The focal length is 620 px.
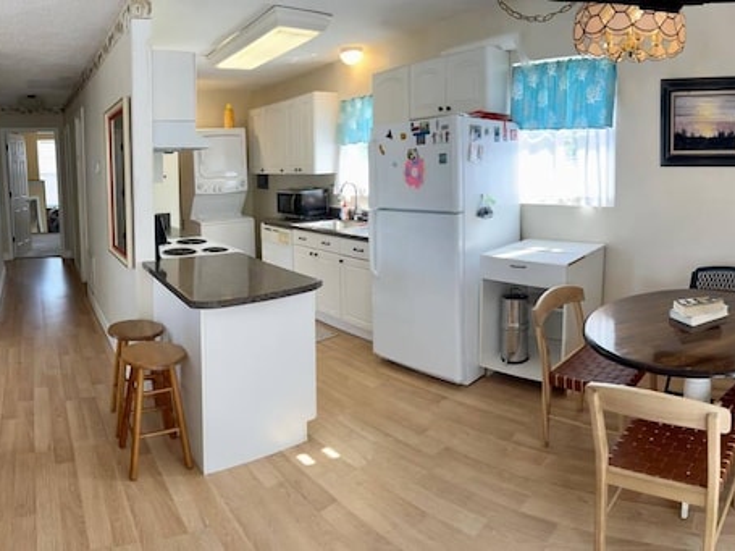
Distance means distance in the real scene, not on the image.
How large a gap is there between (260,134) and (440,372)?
4327 mm

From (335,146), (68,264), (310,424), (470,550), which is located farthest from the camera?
(68,264)

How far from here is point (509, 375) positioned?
13.3 feet

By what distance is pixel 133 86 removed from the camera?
3.54m

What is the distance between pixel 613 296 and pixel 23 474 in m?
3.48

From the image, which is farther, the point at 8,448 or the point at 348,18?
the point at 348,18

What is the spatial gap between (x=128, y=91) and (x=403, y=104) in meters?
1.94

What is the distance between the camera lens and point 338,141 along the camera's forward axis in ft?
20.6

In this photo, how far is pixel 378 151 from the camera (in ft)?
13.9

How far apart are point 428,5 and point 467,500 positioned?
327 centimetres

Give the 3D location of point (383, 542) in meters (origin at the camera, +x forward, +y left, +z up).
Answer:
(2.39, -0.06, -1.02)

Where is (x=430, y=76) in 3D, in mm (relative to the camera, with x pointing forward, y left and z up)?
(4431, -452, 1416)

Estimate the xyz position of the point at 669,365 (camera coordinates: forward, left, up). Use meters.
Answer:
(2.13, -1.06, -0.32)

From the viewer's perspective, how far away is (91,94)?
5.65m

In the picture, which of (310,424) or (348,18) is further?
(348,18)

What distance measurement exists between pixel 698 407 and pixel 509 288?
2.35m

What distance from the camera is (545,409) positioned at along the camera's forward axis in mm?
3064

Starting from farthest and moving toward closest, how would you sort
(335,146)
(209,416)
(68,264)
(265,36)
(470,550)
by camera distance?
(68,264) > (335,146) > (265,36) > (209,416) > (470,550)

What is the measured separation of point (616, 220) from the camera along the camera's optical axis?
3.97m

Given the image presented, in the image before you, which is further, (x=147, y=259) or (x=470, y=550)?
(x=147, y=259)

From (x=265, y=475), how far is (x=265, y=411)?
311mm

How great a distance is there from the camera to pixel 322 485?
2.81 m

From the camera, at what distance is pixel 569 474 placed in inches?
111
